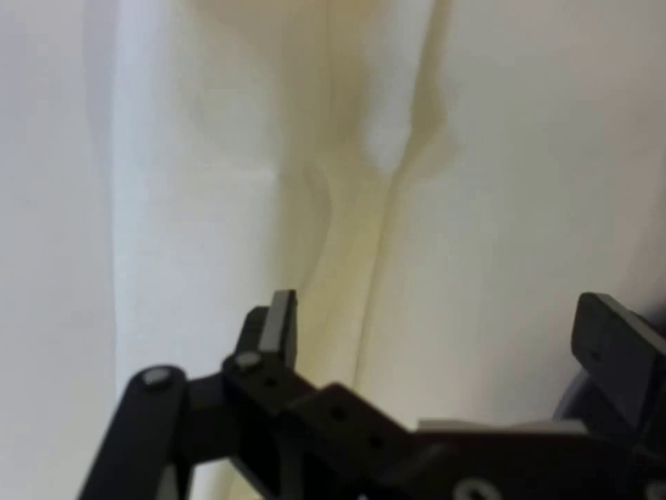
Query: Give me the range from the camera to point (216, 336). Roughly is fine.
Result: 30 cm
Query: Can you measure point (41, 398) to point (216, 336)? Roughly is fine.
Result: 10 cm
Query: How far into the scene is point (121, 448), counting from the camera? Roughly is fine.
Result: 9 cm
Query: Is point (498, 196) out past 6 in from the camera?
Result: yes
